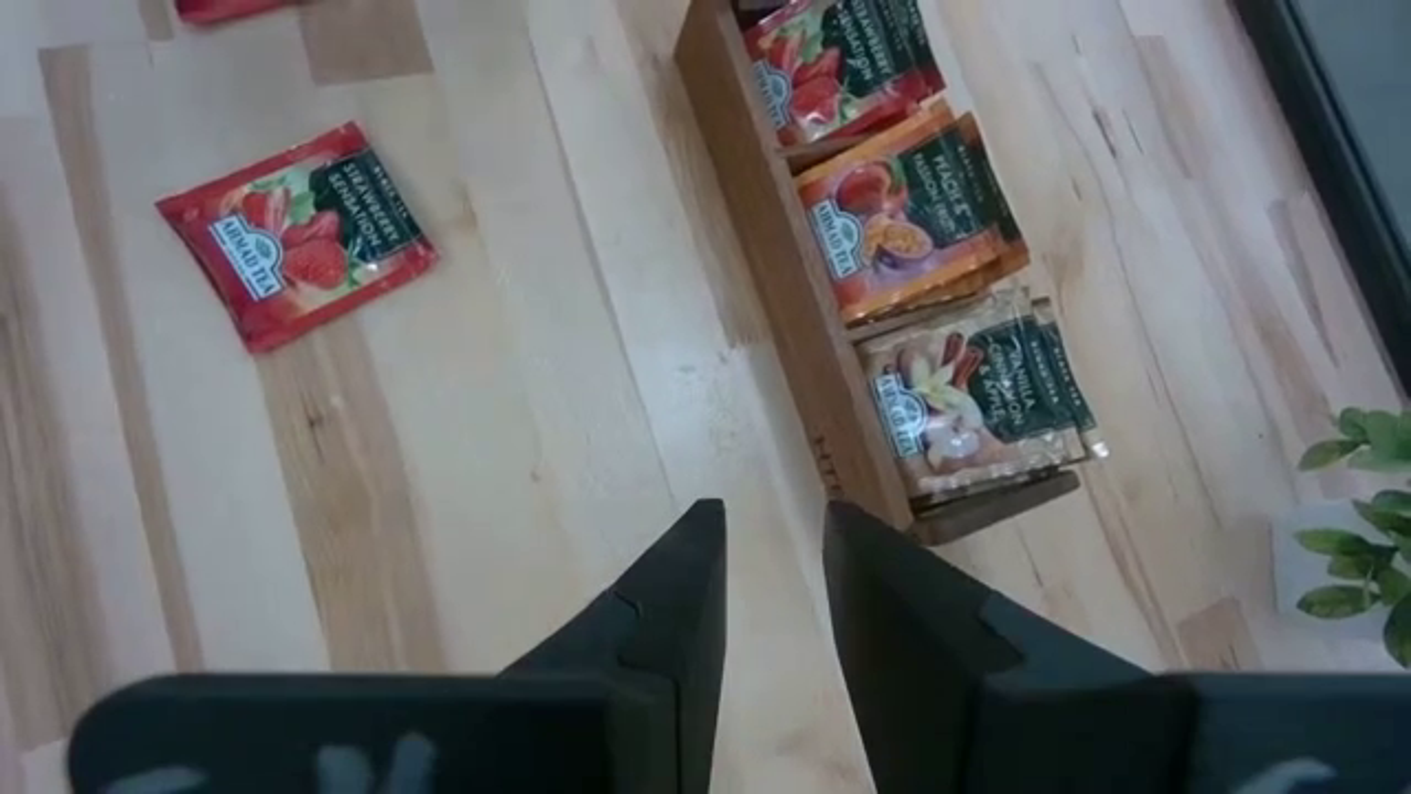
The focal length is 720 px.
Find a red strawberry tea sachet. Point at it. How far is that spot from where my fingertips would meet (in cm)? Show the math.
Where the fingertips would meet: pixel (778, 523), depth ≈ 10.9 cm
Red strawberry tea sachet: pixel (300, 232), depth ≈ 26.5 cm
Ahead = object depth - fingertip depth = 26.5 - 10.9 = 15.6 cm
Right of the fingertips ≈ -16.3 cm
Down from the fingertips ≈ -8.1 cm
Straight-line distance = sqrt(ahead^2 + right^2 + down^2) = sqrt(15.6^2 + (-16.3)^2 + (-8.1)^2) = 24.0 cm
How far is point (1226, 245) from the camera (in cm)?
40.7
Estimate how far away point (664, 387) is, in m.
0.298
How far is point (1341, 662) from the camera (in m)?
0.370
